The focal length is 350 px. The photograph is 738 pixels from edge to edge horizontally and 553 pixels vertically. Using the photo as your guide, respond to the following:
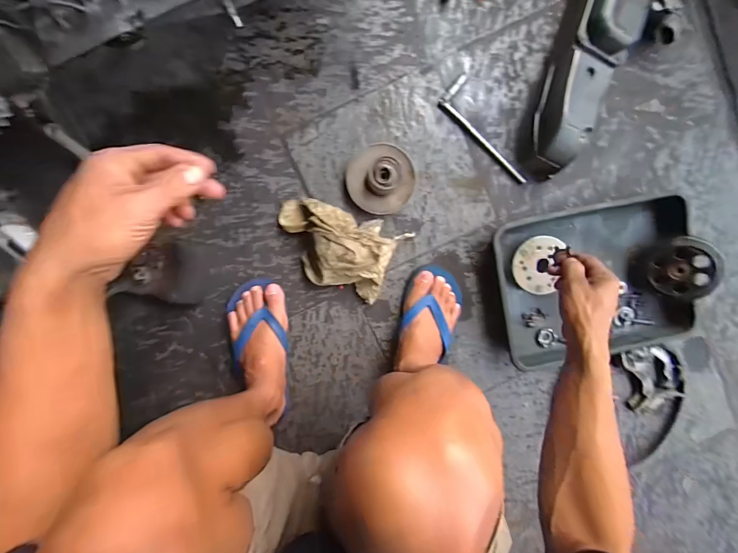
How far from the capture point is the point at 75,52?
1.299ft

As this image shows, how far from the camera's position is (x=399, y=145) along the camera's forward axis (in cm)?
62.2

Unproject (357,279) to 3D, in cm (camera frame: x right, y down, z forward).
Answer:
(-2.0, 0.5, 61.8)

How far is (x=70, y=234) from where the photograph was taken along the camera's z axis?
0.249 m

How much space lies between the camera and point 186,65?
0.598 m

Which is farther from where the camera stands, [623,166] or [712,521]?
[712,521]

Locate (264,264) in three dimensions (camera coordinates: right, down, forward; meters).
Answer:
(-0.190, -0.023, 0.640)

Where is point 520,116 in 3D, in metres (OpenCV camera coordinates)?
(0.271, -0.286, 0.628)

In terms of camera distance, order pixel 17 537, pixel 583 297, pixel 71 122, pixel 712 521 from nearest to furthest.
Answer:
pixel 17 537 < pixel 583 297 < pixel 71 122 < pixel 712 521

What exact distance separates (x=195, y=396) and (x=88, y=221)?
49.7cm

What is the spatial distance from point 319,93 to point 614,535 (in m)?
0.723

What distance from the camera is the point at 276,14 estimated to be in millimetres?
588

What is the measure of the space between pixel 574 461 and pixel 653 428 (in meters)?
0.436

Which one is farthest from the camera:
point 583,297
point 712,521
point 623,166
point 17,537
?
point 712,521

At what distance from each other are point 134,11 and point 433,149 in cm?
44.9

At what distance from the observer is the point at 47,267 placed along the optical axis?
0.241m

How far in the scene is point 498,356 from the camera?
676 millimetres

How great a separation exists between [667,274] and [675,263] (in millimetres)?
22

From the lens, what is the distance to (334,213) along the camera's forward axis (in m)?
0.591

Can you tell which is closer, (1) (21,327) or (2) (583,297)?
(1) (21,327)

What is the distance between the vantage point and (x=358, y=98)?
61.2 centimetres

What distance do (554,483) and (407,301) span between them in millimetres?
335

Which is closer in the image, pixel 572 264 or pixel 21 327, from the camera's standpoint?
pixel 21 327
